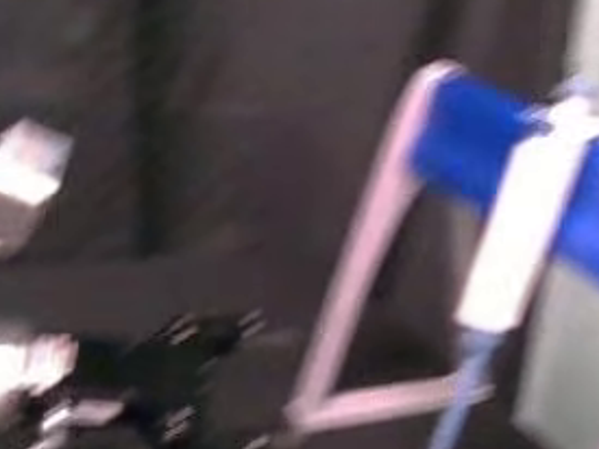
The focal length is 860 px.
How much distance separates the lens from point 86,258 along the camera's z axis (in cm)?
92.1

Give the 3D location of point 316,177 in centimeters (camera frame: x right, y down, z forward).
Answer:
(2.2, -5.3, 98.5)

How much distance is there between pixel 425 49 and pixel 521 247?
551mm

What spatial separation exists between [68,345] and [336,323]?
21.2 centimetres

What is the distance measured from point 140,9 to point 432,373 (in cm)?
44.4

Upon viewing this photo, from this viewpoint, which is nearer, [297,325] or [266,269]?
[297,325]

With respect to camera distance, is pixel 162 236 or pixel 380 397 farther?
pixel 162 236

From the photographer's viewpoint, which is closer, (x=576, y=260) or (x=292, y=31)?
(x=576, y=260)

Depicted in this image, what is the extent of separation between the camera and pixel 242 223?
3.241ft

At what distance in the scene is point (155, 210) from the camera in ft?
3.107

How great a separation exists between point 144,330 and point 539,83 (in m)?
0.509

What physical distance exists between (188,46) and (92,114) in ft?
0.383

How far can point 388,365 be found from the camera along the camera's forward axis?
2.463ft

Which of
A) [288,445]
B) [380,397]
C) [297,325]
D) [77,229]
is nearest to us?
[288,445]

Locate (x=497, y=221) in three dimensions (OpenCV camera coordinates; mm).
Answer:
(105, -2, 448)

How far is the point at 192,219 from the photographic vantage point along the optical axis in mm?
968

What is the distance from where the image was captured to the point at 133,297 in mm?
849

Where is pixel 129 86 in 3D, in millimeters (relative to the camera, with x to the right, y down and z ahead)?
(-162, -134, 866)

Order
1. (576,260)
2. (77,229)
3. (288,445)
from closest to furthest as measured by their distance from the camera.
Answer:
1. (576,260)
2. (288,445)
3. (77,229)

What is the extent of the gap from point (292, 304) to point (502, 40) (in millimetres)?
378

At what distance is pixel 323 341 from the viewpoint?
64.3cm

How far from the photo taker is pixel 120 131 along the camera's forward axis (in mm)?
881

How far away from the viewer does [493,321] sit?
1.475 feet
